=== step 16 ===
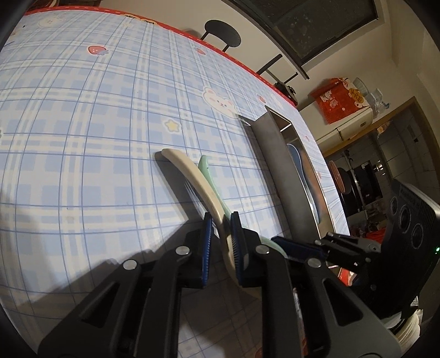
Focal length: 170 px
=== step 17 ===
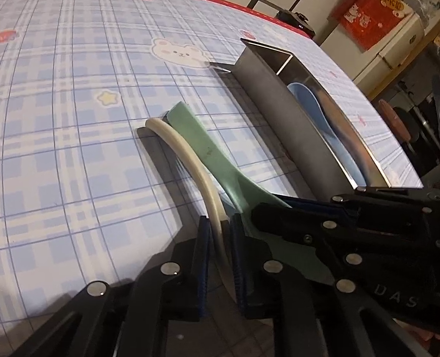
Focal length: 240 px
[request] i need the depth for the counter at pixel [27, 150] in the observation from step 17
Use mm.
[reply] Looks like 96 mm.
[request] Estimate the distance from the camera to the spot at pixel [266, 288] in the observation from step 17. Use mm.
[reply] Roughly 72 mm.
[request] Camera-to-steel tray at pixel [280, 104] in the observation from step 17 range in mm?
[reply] 192 mm, roughly.
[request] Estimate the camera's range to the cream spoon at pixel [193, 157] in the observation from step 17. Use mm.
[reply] Depth: 122 mm.
